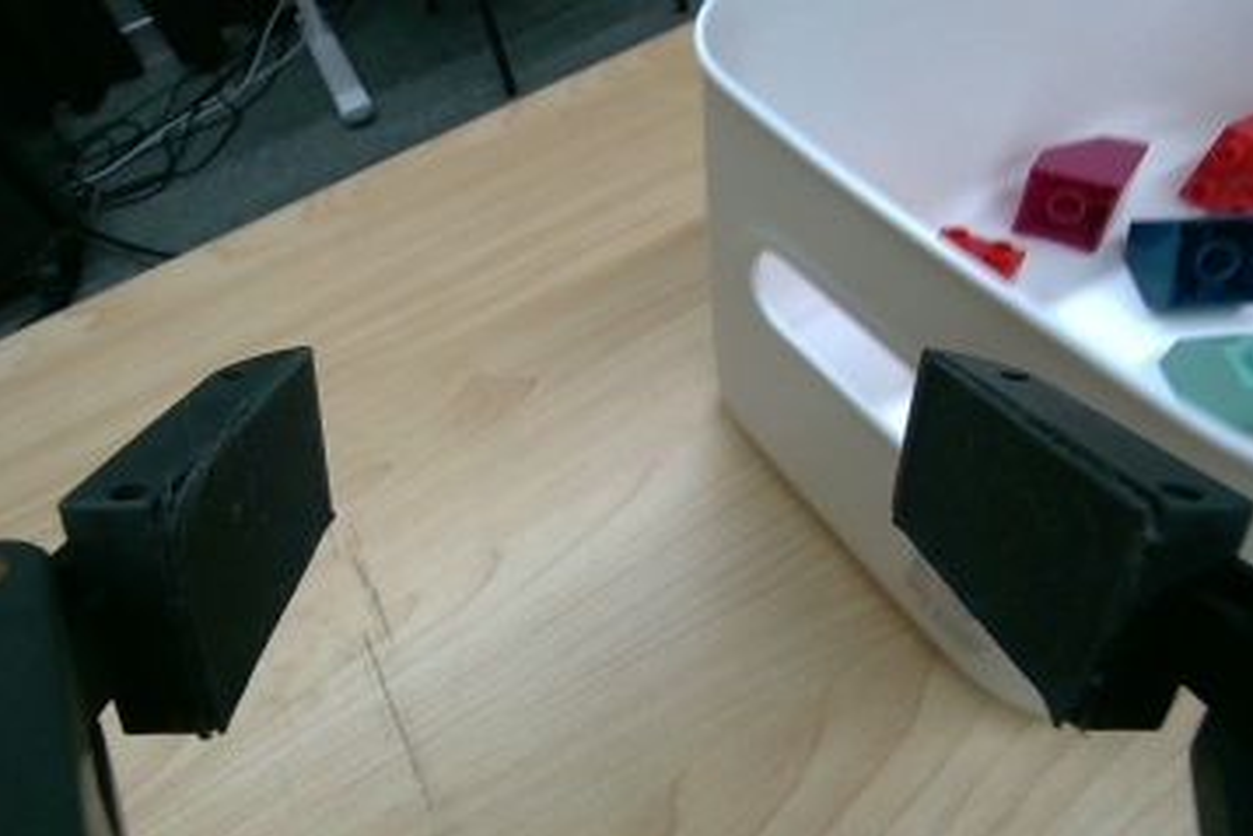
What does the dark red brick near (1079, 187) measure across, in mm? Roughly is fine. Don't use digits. Thirty-two millimetres
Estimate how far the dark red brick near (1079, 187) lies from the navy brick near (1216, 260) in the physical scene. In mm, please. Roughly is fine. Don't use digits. Fifty-one millimetres
